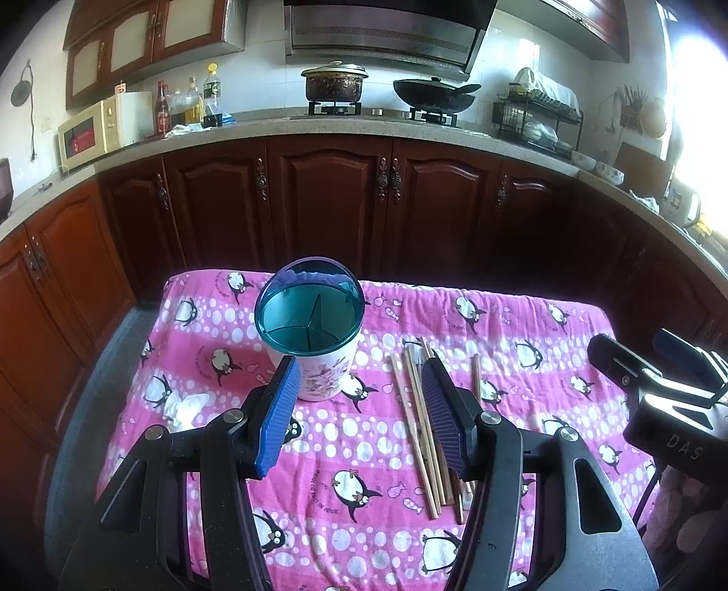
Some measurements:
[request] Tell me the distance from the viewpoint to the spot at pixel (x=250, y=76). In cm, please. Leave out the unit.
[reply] 98.2
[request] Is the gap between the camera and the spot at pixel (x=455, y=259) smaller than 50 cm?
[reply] No
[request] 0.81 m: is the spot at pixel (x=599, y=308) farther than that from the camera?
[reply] No
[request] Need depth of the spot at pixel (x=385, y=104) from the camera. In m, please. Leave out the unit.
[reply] 1.141
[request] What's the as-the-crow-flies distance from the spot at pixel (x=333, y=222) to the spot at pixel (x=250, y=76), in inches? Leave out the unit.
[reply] 37.2
